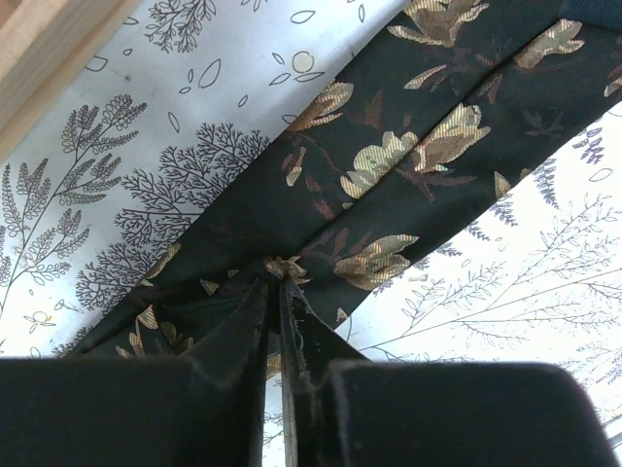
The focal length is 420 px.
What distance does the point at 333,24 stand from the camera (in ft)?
0.465

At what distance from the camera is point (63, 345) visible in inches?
6.88

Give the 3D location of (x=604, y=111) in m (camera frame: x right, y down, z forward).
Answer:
(0.108, -0.045, 0.163)

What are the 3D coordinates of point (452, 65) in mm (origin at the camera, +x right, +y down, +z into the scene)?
(49, -58, 151)

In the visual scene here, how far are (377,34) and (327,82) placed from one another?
23 mm

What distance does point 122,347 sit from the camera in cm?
16.5

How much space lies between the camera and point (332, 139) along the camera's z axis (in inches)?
6.06

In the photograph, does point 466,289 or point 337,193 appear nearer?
point 337,193

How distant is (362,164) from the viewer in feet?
0.523

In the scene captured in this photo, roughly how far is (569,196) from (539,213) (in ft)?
0.043

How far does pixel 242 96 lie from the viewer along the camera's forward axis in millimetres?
146

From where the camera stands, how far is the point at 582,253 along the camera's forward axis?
0.636 ft

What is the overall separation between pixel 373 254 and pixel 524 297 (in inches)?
3.15

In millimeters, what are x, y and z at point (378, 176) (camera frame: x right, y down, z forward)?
(25, -22, 162)

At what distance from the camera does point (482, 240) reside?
184mm

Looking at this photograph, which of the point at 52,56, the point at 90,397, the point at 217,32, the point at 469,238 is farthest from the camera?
the point at 469,238

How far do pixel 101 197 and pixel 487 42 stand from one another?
0.489 feet

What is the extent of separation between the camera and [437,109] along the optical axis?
0.515 feet

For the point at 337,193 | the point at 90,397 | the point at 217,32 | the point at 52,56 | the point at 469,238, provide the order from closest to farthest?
1. the point at 90,397
2. the point at 52,56
3. the point at 217,32
4. the point at 337,193
5. the point at 469,238

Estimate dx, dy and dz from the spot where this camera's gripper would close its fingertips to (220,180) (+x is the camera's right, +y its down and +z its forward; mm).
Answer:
(-22, -40, 8)

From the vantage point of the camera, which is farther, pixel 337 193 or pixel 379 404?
pixel 337 193

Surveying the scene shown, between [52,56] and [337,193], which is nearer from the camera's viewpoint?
[52,56]

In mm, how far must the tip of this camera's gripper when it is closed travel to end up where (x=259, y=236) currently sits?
25

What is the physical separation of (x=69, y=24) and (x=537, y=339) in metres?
0.226

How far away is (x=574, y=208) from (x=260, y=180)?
132mm

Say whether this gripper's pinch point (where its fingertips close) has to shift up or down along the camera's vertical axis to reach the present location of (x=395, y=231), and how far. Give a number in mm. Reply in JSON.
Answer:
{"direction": "up", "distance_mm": 21}

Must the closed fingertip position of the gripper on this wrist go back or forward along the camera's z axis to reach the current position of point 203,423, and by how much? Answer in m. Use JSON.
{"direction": "back", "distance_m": 0.104}
